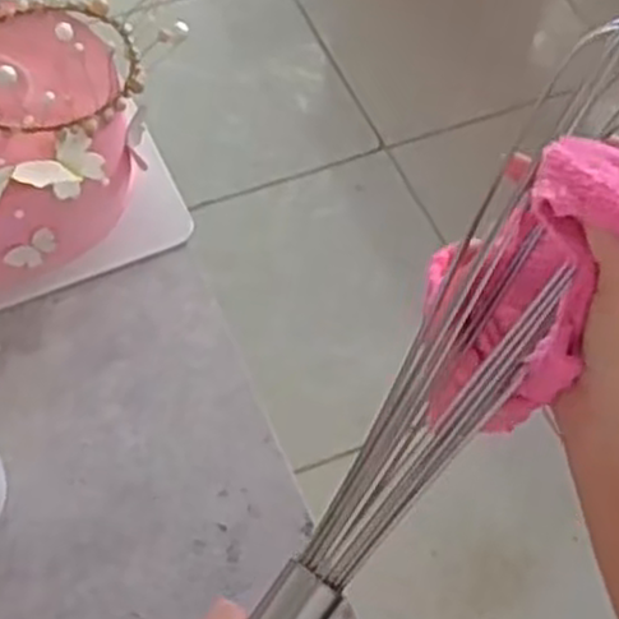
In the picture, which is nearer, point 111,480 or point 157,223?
point 111,480

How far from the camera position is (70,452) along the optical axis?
1.793ft

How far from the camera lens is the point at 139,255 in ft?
2.052

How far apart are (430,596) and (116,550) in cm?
56.3

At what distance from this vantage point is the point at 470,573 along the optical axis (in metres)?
0.998

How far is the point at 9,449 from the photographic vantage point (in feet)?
1.783

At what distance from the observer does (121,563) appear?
515 mm

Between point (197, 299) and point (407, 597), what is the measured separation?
537 mm

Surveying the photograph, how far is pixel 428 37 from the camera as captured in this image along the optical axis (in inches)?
62.91

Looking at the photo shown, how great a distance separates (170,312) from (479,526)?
1.791 ft

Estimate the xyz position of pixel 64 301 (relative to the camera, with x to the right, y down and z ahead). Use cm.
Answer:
(-16.2, -0.5, 61.0)

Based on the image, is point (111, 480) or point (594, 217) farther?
point (111, 480)

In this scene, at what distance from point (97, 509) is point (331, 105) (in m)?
0.942

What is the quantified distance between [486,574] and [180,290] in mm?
556

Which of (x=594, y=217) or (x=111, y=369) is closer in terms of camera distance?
(x=594, y=217)

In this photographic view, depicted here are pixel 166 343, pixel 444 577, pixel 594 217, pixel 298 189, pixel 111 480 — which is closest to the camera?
pixel 594 217

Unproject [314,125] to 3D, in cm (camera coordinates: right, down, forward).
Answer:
(0.7, -26.5, 134.7)

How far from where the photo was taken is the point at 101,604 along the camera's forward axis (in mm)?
503

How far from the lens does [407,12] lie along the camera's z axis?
1.586 m

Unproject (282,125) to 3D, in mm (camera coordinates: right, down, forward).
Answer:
(-39, -264, 1341)

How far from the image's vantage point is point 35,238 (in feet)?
1.921

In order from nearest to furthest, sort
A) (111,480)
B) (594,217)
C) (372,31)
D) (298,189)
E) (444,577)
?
(594,217)
(111,480)
(444,577)
(298,189)
(372,31)

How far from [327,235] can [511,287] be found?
2.651ft
